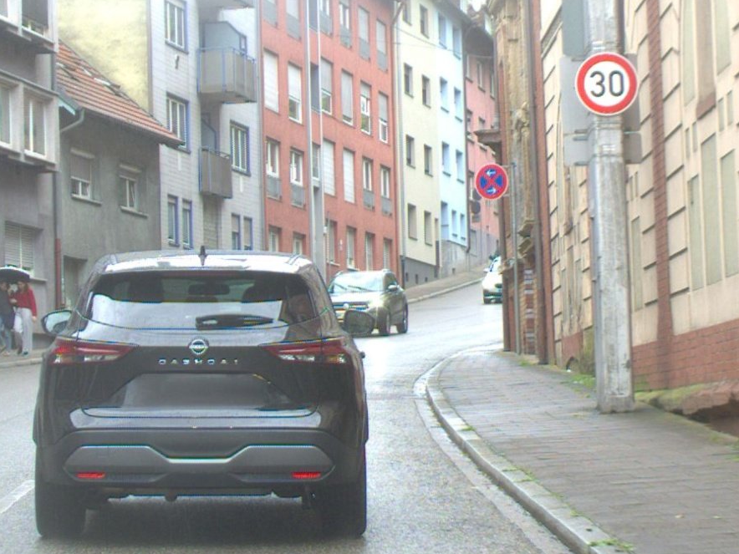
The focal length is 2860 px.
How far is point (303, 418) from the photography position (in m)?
14.8

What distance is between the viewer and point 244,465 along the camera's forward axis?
577 inches

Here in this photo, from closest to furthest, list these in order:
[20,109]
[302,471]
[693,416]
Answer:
[302,471] → [693,416] → [20,109]

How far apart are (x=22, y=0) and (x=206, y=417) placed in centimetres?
4730

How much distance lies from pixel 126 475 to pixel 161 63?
61257 mm

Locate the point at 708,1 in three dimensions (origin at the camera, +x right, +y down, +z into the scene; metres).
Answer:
(2.98, -2.41, 25.28)

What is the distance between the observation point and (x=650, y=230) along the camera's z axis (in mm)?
30745

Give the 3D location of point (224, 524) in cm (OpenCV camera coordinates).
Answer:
(-75, 127, 1482)

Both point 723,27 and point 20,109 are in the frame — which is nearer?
point 723,27

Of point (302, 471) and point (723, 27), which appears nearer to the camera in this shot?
point (302, 471)

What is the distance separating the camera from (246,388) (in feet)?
47.5

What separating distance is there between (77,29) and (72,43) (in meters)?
0.40

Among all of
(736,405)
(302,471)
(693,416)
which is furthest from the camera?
(693,416)

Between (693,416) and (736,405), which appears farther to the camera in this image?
(693,416)

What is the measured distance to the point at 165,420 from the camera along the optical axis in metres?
14.5

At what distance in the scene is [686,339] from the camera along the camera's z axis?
27.2 meters

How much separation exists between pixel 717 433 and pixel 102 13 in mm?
52745

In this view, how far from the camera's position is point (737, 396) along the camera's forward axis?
78.3ft

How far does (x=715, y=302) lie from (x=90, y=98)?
4213 cm

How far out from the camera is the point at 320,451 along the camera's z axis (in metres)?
14.8

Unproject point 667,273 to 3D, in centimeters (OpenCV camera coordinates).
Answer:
(298, -3, 2880)

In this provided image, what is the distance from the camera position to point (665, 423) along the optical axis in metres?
27.9

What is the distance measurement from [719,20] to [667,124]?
2.65 meters
